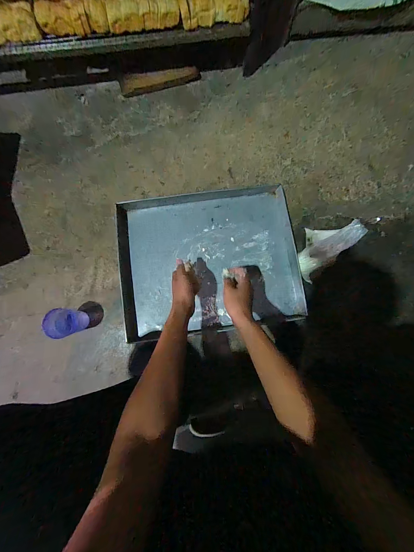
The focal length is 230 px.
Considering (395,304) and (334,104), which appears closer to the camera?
(395,304)

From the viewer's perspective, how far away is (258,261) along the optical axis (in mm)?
721

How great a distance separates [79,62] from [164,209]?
23.00 inches

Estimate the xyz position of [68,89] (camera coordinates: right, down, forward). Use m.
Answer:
(-0.476, -0.640, 0.793)

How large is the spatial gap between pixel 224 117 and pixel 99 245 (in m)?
0.60

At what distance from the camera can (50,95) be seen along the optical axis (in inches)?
31.04

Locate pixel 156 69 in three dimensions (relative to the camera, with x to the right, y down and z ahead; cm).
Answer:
(-17.1, -70.2, 78.6)

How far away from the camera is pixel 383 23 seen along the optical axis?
79.8 centimetres

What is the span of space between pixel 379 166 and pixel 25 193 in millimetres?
1154

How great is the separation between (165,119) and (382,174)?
75.0cm

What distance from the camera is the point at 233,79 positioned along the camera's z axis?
0.81 metres

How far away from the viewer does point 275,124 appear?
0.80 meters

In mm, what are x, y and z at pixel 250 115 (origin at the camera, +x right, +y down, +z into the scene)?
(149, -553, 797)

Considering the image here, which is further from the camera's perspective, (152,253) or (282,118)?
(282,118)

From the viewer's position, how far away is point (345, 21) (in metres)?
0.80

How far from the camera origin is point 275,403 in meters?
0.39

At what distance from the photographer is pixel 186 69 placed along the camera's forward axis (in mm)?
801

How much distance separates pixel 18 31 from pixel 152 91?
363mm

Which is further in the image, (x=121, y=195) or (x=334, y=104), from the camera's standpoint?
(x=334, y=104)

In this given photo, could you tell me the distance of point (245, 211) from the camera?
74.0 cm
